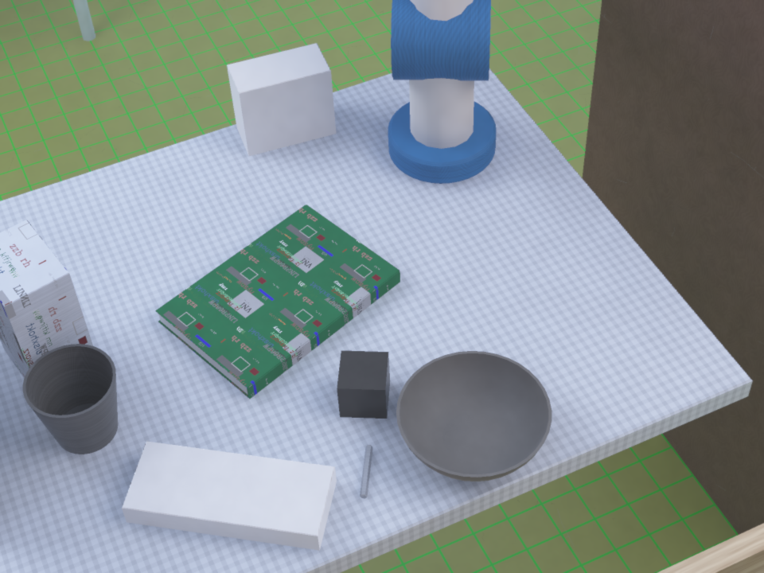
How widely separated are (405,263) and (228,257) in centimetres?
20.0

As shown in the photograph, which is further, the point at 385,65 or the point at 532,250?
the point at 385,65

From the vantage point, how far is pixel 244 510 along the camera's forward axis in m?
1.191

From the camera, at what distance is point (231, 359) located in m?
1.322

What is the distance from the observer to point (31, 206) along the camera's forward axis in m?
1.510

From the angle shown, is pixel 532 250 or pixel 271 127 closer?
pixel 532 250

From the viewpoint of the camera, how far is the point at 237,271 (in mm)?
1403

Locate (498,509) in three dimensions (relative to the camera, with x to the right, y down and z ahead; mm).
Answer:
(179, 343, 1961)

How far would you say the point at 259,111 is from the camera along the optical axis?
1.509 metres

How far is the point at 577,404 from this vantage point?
1.290 meters

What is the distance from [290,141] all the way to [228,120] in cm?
106.0

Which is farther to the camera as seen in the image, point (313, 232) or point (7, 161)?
point (7, 161)

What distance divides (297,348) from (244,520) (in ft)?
0.697

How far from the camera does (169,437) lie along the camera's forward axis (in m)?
1.282

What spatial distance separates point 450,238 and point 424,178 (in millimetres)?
94

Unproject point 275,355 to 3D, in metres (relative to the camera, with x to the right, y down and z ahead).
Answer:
(-0.110, 0.071, 1.323)

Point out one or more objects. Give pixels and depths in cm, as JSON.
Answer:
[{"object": "cube", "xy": [364, 384], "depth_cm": 125.7}]

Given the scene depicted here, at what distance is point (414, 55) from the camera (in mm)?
1387
